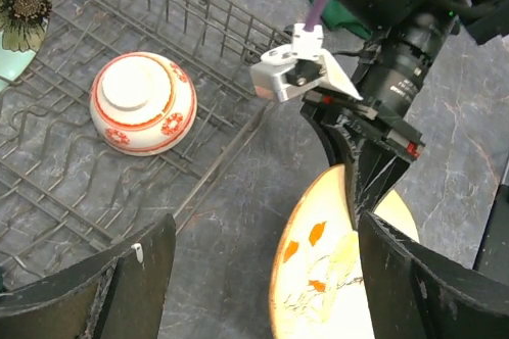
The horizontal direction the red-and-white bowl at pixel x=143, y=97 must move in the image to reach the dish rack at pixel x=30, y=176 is left.
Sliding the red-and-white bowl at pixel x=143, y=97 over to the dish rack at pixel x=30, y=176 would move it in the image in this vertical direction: down.
